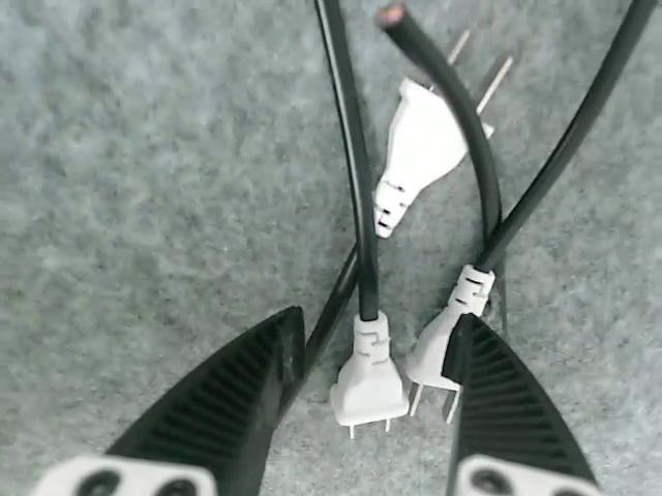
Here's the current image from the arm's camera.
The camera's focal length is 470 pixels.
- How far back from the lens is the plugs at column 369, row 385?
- 15.4 cm.
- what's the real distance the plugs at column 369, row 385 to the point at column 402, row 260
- 4.3 cm.
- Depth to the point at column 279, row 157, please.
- 12.9 cm.
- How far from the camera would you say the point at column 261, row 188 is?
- 13.2 cm.
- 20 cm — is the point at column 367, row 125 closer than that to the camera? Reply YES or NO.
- YES.
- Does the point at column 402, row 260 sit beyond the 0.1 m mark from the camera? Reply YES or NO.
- YES.
